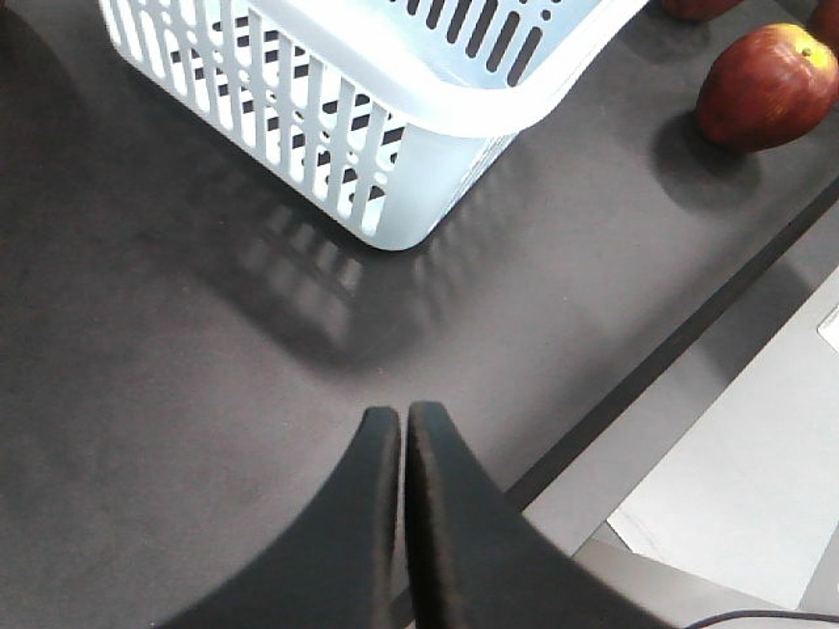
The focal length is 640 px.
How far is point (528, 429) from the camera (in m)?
0.33
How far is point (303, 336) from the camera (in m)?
0.33
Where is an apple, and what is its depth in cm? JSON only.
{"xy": [774, 85], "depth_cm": 38.6}
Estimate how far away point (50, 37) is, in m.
0.36
